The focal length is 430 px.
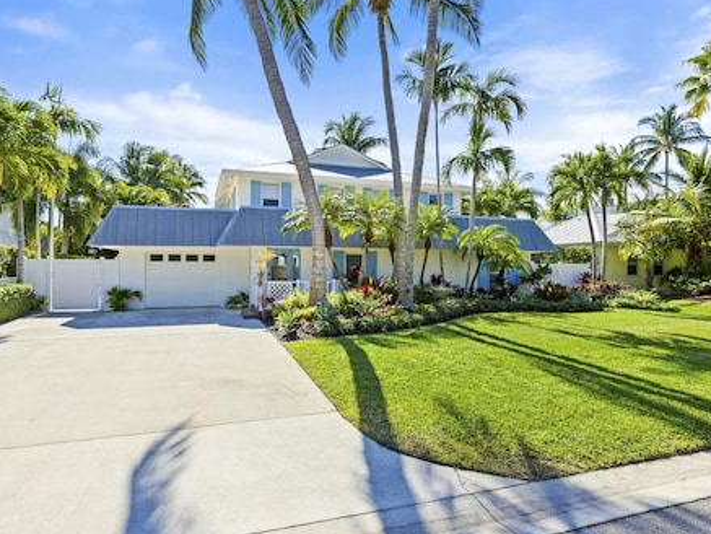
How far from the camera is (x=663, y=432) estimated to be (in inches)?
193

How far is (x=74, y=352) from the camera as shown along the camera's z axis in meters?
8.76

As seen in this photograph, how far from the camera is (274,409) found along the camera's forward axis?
5.65 metres

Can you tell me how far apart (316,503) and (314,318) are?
7499 millimetres

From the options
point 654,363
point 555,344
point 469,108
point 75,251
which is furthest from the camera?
point 75,251

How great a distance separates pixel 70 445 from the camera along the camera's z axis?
441 centimetres

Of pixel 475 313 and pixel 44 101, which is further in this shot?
pixel 44 101

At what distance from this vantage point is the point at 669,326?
12374mm

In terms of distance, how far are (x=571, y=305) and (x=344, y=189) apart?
945 cm

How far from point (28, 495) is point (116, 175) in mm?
28223

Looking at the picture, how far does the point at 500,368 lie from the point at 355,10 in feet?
44.9

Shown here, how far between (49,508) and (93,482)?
404 millimetres

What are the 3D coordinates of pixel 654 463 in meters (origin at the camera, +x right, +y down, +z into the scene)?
(2.95, 1.94, 4.33)

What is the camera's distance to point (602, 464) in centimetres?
420

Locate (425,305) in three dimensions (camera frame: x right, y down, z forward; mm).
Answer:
(2127, 1195, 13254)

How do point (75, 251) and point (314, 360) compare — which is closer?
point (314, 360)

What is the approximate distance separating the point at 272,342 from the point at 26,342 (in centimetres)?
587

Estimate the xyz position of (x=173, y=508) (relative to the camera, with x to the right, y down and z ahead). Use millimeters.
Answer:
(-1455, 1922, 3300)

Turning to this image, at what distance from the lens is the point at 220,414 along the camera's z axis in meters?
5.41

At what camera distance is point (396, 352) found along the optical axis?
8.44 meters

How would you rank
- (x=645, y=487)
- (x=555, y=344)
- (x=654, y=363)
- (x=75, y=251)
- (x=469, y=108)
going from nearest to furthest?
(x=645, y=487) → (x=654, y=363) → (x=555, y=344) → (x=469, y=108) → (x=75, y=251)

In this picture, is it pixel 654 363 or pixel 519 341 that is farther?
pixel 519 341

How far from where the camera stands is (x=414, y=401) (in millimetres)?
5753
